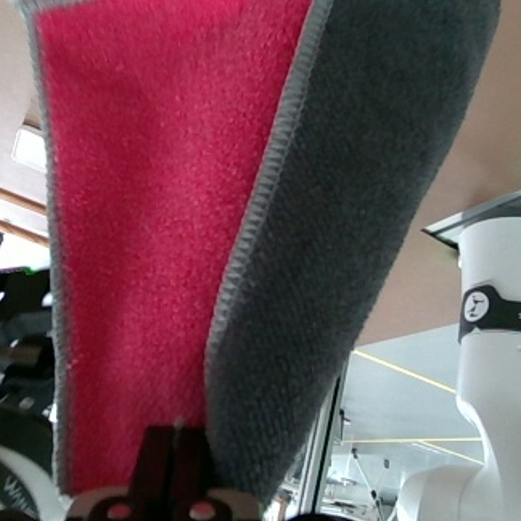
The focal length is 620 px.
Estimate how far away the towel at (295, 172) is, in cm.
18.6
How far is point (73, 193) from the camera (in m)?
0.196
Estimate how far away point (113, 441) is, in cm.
17.2
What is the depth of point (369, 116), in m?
0.165
